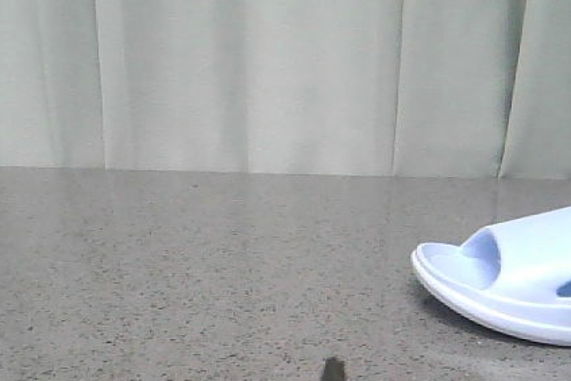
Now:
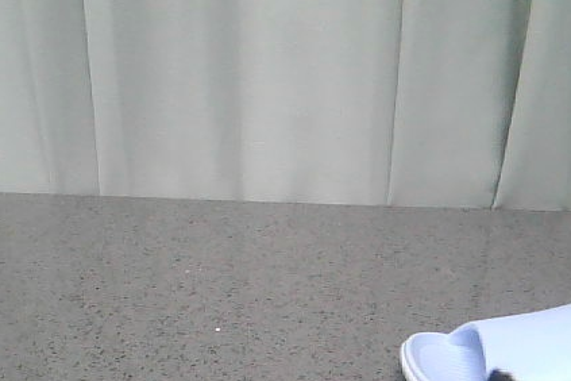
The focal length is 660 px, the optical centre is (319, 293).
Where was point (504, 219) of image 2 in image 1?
[510, 185]
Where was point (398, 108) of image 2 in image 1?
[403, 75]
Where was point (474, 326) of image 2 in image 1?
[489, 230]
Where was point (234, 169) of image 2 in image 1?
[239, 141]
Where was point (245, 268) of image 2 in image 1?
[250, 217]
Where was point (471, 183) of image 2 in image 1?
[476, 151]
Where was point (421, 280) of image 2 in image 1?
[430, 225]
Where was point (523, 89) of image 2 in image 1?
[525, 53]
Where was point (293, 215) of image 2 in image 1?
[298, 182]
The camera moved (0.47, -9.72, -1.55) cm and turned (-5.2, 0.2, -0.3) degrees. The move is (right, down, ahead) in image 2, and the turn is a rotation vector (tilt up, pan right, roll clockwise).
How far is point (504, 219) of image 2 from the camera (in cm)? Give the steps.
Match in image 1: (510, 185)
Lens distortion: small
With the camera's turn undone = (510, 185) rotated by (5.2, -0.2, 0.3) degrees = (512, 124)
Parallax in y = 124 − 219 = -95 px
Pixels from centre = 124 − 293 = -169 px
Depth = (focal length × move down − pixels from centre × move ahead) / parallax = (660 × (-9.72) − (-169) × (-1.55)) / (-95) = (-6415.2 − 261.95) / (-95) = -6677.15 / (-95) = 70.3 cm
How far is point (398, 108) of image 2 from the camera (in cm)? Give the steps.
Match in image 1: (403, 75)
Lens distortion: small
With the camera's turn undone = (403, 75) rotated by (5.2, -0.2, 0.3) degrees = (405, 7)
Parallax in y = 7 − 108 = -101 px
Pixels from centre = 7 − 293 = -286 px
Depth = (focal length × move down − pixels from centre × move ahead) / parallax = (660 × (-9.72) − (-286) × (-1.55)) / (-101) = (-6415.2 − 443.3) / (-101) = -6858.5 / (-101) = 67.9 cm
